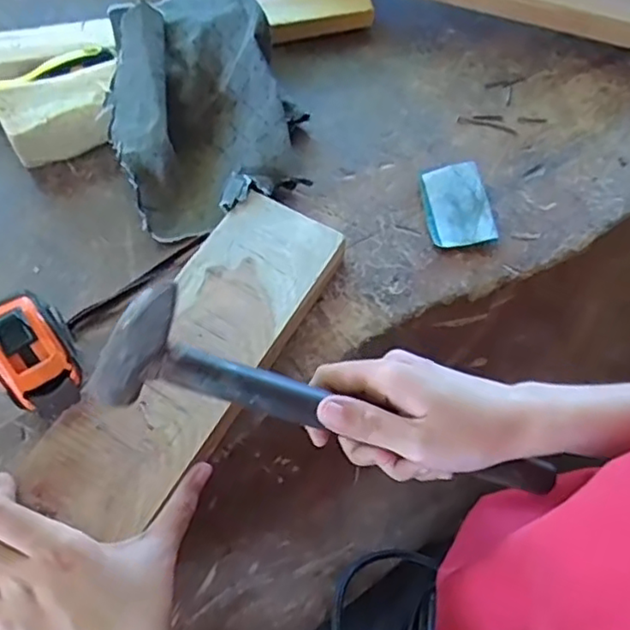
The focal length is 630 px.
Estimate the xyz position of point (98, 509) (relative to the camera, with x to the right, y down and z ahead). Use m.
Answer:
(-0.116, 0.105, 0.341)

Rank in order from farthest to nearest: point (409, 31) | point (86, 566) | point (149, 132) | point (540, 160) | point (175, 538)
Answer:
1. point (409, 31)
2. point (540, 160)
3. point (149, 132)
4. point (175, 538)
5. point (86, 566)

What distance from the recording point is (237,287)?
41.1 cm

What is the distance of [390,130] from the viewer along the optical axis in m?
0.510

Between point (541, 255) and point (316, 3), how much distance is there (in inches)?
12.04

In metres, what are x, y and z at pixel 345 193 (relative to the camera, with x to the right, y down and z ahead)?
(0.024, -0.093, 0.484)

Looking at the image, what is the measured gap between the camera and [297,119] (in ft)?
1.648

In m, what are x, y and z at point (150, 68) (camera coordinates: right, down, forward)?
(-0.118, -0.177, 0.459)

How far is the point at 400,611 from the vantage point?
0.451 m

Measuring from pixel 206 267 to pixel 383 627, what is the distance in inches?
11.34

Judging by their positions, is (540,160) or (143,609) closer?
(143,609)

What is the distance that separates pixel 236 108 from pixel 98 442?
27.0cm

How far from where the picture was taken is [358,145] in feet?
1.651

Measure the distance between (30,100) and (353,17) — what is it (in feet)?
0.914

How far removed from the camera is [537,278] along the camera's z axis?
45.7 centimetres

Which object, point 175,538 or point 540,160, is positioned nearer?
point 175,538

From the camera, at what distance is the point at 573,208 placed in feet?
1.579

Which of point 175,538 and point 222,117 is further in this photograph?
point 222,117

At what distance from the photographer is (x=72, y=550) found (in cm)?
30.5

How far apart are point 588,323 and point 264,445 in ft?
0.938

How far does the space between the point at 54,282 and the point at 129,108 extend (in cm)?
13.5

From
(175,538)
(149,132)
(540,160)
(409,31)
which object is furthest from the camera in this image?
(409,31)

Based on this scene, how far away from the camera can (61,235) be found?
458mm
